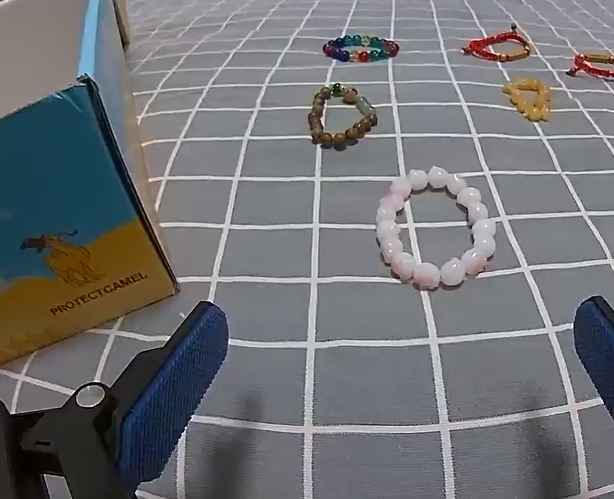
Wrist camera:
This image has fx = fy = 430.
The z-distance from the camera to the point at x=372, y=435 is six inches.
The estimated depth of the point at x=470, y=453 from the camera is five inches.
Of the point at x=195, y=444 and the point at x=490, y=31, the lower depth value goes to the point at x=195, y=444.
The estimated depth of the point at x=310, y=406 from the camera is six inches.
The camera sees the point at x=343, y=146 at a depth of ten inches.
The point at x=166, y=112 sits twelve inches from the camera.
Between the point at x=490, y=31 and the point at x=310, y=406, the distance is seventeen inches.
